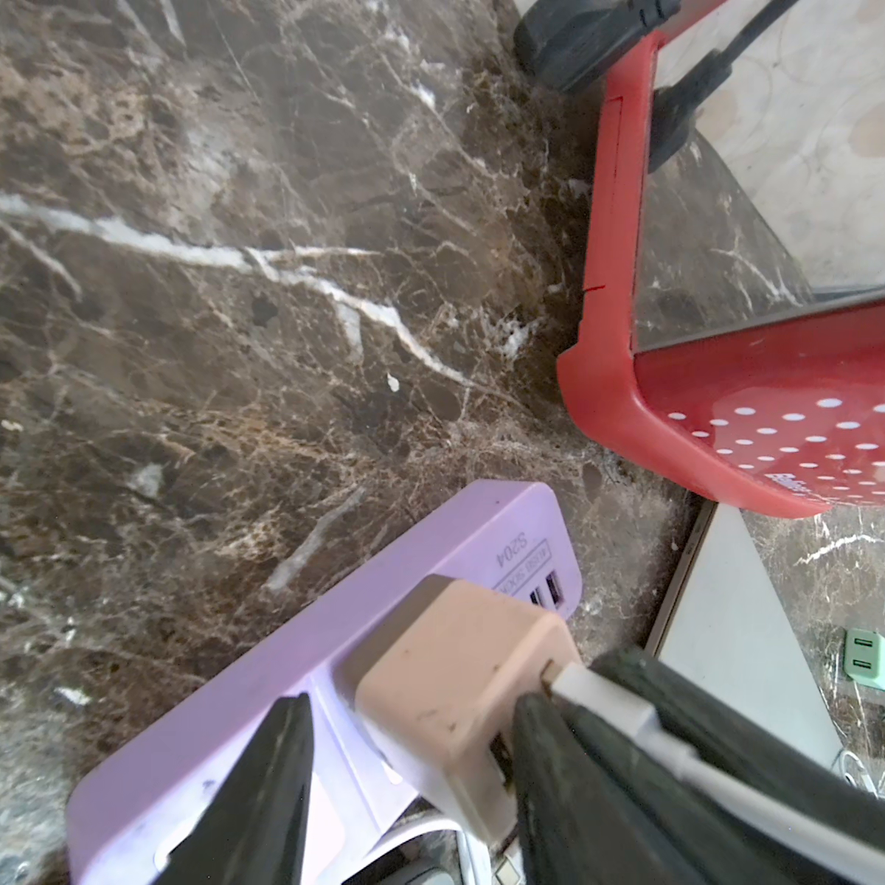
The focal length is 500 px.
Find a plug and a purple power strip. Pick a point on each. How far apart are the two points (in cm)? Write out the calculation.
Plug: at (473, 647), depth ≈ 10.7 cm
Purple power strip: at (493, 539), depth ≈ 15.9 cm
Offset in the image plane ≈ 1.8 cm
Depth offset = 15.9 - 10.7 = 5.2 cm
Distance = sqrt(offset in the image plane^2 + depth offset^2) = sqrt(1.8^2 + 5.2^2) = 5.5 cm
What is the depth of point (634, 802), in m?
0.076
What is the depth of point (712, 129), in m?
0.316
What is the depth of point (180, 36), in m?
0.139
